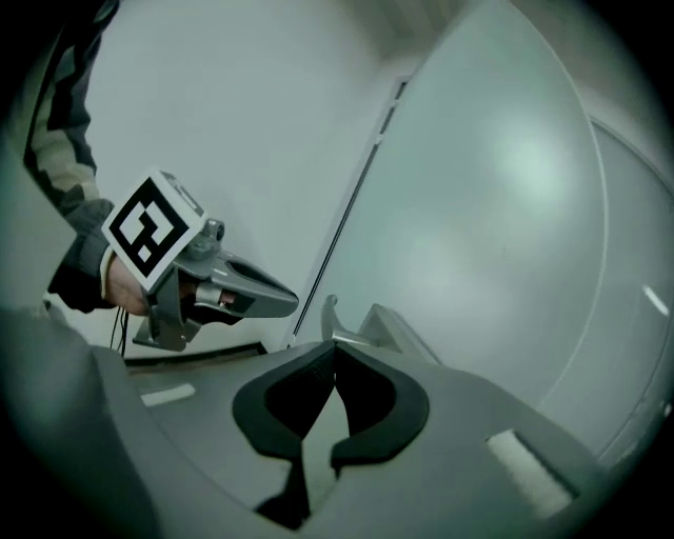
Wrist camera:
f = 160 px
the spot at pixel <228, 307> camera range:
14 cm.
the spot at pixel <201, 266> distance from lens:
12 cm.
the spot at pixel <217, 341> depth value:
82 cm.
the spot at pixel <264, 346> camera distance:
107 cm.
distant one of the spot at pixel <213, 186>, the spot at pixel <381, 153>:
The spot at pixel <381, 153>.
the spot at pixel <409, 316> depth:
61 cm.
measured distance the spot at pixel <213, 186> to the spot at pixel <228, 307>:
68 cm.
